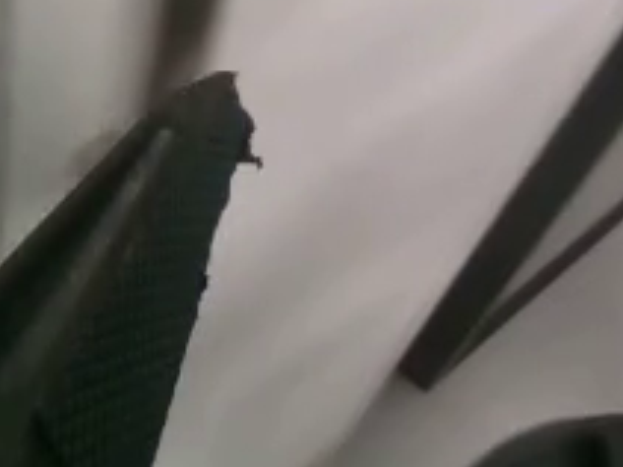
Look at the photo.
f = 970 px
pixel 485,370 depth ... 77.0 cm
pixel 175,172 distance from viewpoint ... 11.5 cm
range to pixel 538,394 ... 77.4 cm
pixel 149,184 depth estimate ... 11.1 cm
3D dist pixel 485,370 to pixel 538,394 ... 4.9 cm
